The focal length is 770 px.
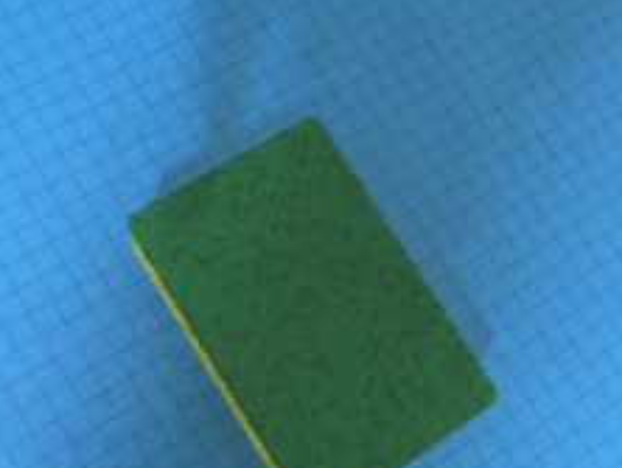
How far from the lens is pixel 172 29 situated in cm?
28.3

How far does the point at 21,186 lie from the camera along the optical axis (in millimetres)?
260

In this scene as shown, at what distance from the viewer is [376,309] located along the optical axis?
23.5 cm

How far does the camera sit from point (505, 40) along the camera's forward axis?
1.002ft

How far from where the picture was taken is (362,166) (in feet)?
0.926

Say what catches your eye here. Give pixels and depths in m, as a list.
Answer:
- sponge (309, 318): 0.231 m

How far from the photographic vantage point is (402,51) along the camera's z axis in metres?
0.297
